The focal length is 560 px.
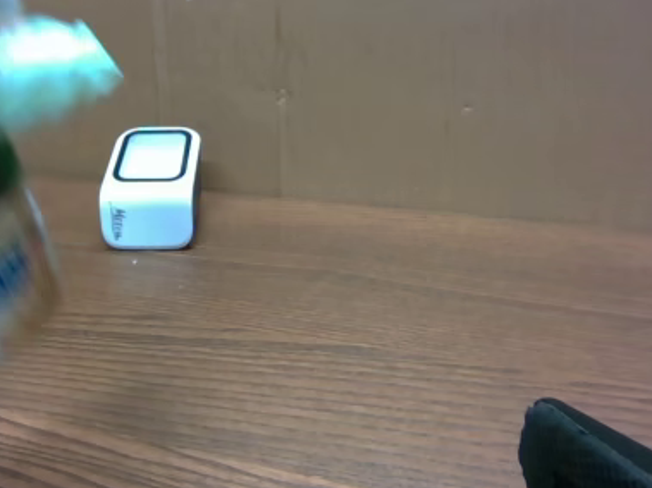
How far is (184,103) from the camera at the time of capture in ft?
2.059

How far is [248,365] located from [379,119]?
0.322 metres

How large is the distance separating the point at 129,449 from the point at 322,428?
0.114 m

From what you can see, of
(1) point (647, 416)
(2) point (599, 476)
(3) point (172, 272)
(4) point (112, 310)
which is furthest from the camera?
(3) point (172, 272)

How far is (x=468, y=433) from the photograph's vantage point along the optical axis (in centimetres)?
34.7

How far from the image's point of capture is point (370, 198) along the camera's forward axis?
64.1cm

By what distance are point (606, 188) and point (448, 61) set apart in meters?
0.205

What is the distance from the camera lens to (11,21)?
0.590ft

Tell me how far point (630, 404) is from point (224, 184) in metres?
0.457

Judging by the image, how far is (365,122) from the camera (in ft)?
1.980

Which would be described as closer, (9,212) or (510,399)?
(9,212)

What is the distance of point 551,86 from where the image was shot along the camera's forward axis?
56.0cm

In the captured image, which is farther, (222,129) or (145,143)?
(222,129)

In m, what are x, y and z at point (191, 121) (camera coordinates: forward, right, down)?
(0.635, -0.158, -0.144)

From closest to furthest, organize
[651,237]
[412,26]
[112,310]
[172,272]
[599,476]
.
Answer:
[599,476] → [112,310] → [172,272] → [412,26] → [651,237]

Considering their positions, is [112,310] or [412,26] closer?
[112,310]

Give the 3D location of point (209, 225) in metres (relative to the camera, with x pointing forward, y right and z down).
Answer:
(0.581, -0.125, -0.019)

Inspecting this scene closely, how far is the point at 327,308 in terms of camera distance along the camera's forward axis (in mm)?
457

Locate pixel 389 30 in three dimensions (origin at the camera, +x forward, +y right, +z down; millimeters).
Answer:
(558, 62, -214)

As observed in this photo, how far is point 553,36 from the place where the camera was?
1.771 feet

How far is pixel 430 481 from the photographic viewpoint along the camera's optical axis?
1.034 feet

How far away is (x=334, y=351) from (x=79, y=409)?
17.7 centimetres

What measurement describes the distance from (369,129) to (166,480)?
1.371ft
